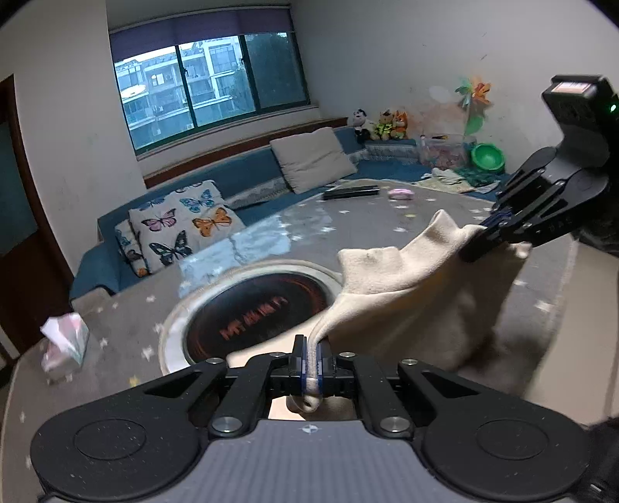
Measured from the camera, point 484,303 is 24.5 centimeters away.
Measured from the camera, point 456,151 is 175.9 centimeters away.
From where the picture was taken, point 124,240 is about 155.3 centimeters away.
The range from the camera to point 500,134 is 157.9 centimeters.
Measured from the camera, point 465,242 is 21.0 centimeters away.
